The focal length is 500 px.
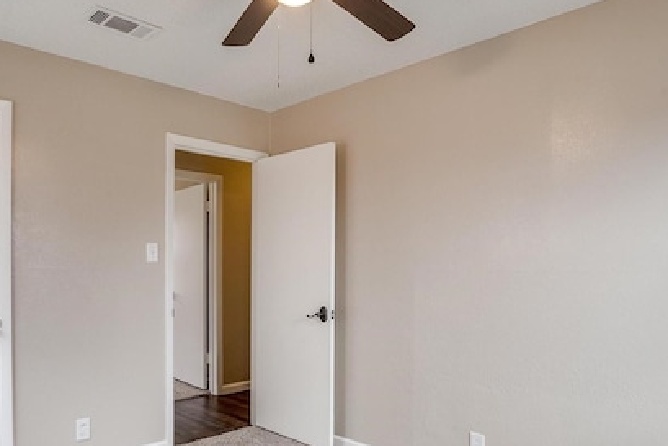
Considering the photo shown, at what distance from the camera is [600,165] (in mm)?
2500

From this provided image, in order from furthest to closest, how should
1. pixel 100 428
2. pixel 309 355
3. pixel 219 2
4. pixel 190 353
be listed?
pixel 190 353 > pixel 309 355 > pixel 100 428 > pixel 219 2

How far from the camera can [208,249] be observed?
192 inches

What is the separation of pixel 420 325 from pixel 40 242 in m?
2.27

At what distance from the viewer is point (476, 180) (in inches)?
114

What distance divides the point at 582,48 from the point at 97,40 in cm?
247

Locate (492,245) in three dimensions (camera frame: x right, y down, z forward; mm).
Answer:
(841, 135, 2805)

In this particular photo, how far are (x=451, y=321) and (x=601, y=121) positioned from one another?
1.23m

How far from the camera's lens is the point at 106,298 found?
293 cm

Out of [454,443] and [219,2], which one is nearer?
[219,2]

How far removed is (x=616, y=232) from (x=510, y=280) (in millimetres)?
525

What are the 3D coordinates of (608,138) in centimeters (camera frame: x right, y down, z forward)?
(124, -37, 249)

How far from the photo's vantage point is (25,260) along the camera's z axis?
8.53 feet

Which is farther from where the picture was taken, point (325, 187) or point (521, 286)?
point (325, 187)

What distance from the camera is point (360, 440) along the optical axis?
3.24 m

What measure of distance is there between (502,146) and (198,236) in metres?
3.17

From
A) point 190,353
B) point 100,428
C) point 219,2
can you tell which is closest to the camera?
point 219,2

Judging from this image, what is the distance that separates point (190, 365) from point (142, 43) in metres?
3.32

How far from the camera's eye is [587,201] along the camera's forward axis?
2524mm

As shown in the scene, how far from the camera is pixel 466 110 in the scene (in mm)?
2976

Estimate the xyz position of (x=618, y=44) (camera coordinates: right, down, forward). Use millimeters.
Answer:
(1269, -790, 2515)

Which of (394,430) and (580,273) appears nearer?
(580,273)

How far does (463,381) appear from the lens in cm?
284
